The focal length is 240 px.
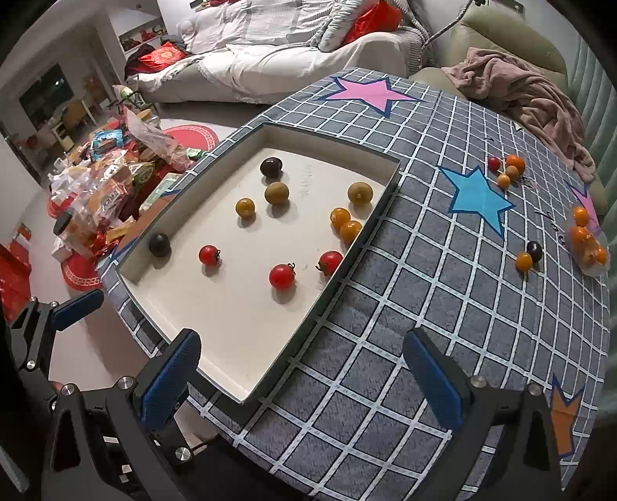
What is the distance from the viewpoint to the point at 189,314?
20.9 centimetres

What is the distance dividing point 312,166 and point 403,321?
215 millimetres

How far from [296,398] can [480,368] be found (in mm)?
170

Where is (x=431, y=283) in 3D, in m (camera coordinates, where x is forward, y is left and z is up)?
(0.209, -0.118, -0.031)

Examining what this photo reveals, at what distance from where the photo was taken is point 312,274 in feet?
0.726

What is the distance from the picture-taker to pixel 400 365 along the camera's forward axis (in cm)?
17.4

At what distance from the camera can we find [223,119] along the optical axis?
1468 millimetres

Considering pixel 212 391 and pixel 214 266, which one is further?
pixel 214 266

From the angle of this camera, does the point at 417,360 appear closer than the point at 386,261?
Yes

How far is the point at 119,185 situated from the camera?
48.2cm

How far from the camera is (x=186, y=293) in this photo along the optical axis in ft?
0.721

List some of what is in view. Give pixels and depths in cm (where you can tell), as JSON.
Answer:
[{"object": "blue star", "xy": [477, 199], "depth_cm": 25.8}, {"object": "clear bag", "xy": [589, 242]}, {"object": "tray", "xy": [236, 332], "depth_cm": 19.8}]

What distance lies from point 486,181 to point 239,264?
35.8 cm

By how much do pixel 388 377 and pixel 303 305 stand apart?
3.84 inches

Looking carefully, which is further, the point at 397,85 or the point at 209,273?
the point at 397,85

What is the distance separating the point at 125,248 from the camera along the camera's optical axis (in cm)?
25.9

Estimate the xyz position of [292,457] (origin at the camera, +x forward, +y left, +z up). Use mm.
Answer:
(139, 12, -165)

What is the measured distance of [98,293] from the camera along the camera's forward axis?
0.137 meters
